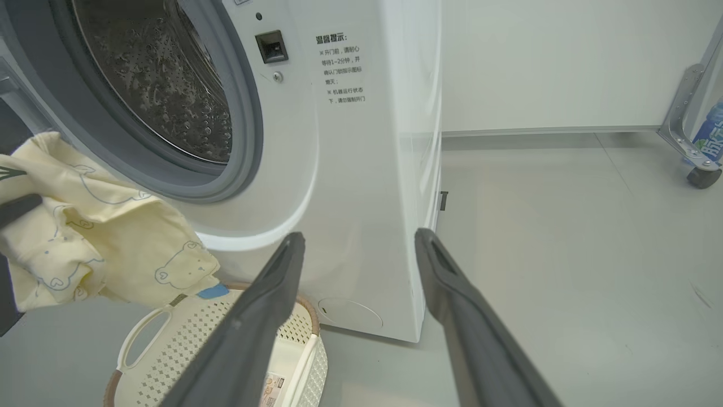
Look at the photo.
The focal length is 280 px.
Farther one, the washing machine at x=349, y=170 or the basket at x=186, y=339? The basket
